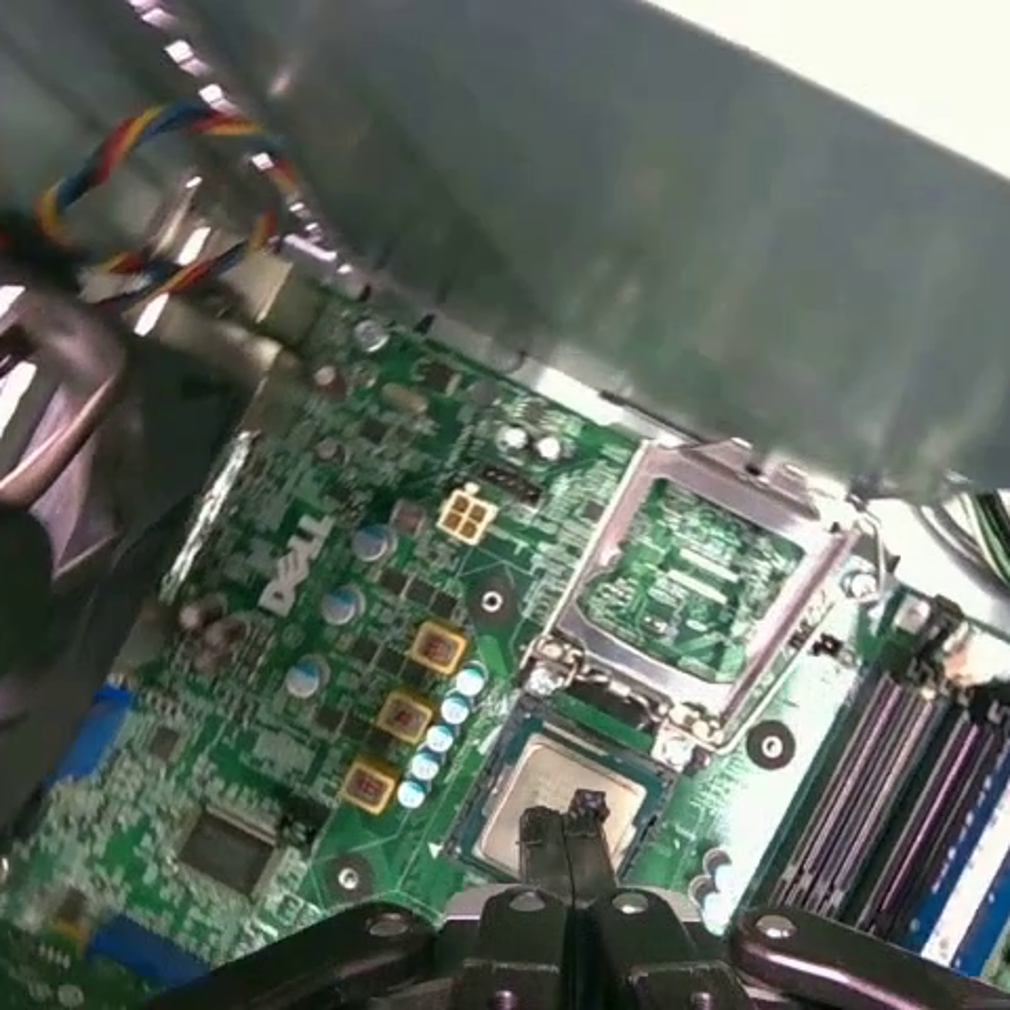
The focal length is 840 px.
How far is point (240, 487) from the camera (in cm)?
20.3
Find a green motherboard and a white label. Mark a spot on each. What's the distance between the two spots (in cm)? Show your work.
Green motherboard: pixel (329, 741), depth: about 20.1 cm
White label: pixel (306, 546), depth: about 20.2 cm
Offset in the image plane: about 4.8 cm
Depth offset = 20.2 - 20.1 = 0.1 cm
Total distance = sqrt(offset in the image plane^2 + depth offset^2) = sqrt(4.8^2 + 0.1^2) = 4.8 cm
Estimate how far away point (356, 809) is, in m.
0.200
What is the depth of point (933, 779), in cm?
19.1
